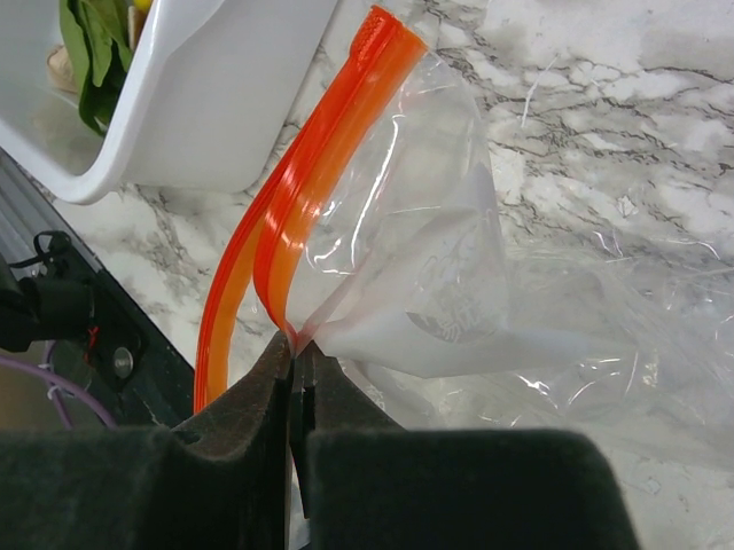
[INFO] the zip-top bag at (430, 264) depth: 14.3 cm.
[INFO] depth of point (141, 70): 24.0 cm.
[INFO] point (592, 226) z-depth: 27.5 cm.
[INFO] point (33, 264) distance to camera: 52.0 cm.
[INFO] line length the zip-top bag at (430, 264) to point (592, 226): 16.9 cm.
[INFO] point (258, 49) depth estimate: 30.3 cm.
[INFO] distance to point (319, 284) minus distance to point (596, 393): -14.1 cm.
